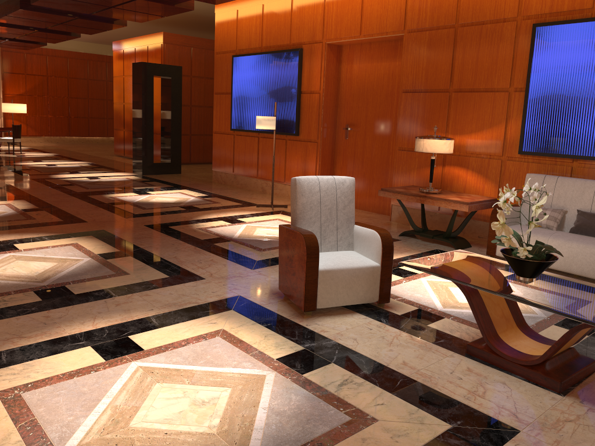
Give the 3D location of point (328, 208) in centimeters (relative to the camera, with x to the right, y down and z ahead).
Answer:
(24, 5, 413)

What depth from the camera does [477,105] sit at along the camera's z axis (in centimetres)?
636

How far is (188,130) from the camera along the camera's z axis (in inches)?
567

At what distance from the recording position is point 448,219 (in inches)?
269

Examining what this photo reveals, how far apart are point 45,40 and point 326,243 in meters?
13.6

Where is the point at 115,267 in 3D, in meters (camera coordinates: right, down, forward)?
(-1.66, 0.59, 4.71)

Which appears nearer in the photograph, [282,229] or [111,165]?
[282,229]

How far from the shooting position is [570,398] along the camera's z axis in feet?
9.06

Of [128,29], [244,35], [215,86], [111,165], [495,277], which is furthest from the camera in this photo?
[128,29]

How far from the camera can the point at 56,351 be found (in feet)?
9.95

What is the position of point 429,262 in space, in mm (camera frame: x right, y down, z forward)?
(898, 410, 3498)

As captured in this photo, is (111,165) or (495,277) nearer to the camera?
(495,277)

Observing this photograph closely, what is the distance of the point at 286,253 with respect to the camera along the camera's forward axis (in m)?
4.00

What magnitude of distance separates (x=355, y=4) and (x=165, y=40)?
7436 mm

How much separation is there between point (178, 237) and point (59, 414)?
3587 mm

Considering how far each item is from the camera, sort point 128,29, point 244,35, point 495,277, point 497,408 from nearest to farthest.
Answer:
point 497,408 → point 495,277 → point 244,35 → point 128,29

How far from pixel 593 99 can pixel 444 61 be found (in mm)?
1915

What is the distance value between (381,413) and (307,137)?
6505 mm

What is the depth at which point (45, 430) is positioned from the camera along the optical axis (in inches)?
89.8

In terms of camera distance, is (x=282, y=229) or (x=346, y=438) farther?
(x=282, y=229)

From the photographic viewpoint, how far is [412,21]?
696cm

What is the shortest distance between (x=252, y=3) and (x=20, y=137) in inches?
375

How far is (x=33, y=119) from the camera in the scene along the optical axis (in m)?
20.5
